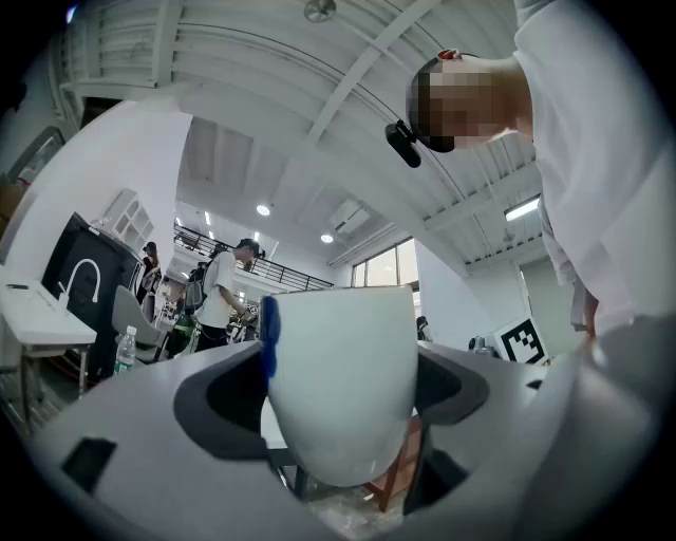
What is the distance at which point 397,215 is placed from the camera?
187.0cm

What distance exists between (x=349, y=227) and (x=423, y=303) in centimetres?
383.2

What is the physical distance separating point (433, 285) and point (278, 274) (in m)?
5.782

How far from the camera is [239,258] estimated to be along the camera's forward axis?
1.361m

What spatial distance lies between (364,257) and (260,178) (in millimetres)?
5160

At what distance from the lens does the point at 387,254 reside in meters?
5.944

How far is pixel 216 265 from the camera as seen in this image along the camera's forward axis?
115.1cm

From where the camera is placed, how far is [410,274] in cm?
471.9

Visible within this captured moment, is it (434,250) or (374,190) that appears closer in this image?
(374,190)

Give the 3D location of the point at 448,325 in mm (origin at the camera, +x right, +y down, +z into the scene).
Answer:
(2460, 1270, 2998)

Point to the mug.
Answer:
(340, 386)

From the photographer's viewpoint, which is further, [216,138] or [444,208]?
[216,138]

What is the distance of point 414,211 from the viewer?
1947 mm

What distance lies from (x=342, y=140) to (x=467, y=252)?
9.737ft

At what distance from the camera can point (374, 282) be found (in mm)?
5987

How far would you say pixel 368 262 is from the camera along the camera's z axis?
6757 mm

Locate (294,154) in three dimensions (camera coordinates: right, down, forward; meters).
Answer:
(-0.398, -1.060, 1.270)
